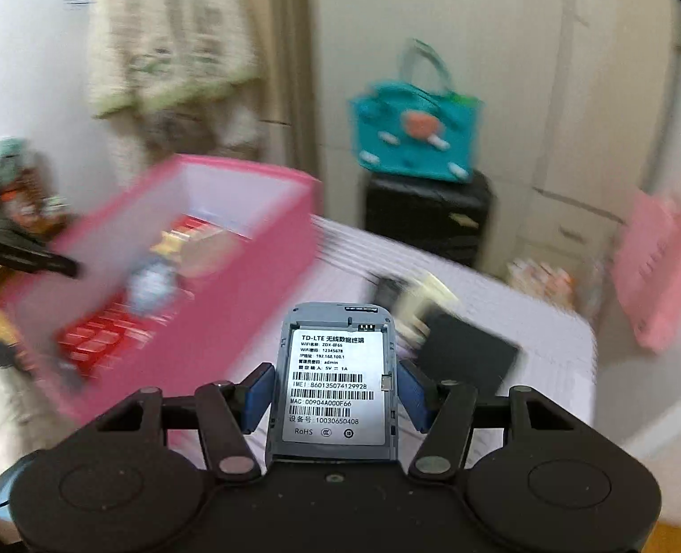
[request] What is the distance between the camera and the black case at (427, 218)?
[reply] 844 mm
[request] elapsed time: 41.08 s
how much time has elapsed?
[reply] 41.08 s have elapsed.
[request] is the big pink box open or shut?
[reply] open at the top
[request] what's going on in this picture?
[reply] a black gripper holds up a small grey device with a printed label, with a table, a pink box and a teal bag blurred behind it.
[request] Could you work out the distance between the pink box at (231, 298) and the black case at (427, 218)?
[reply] 690 mm
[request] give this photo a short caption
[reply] gripper holding a labelled grey device
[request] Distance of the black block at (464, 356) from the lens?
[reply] 250 mm
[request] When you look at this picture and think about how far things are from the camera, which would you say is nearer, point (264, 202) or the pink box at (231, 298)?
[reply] the pink box at (231, 298)
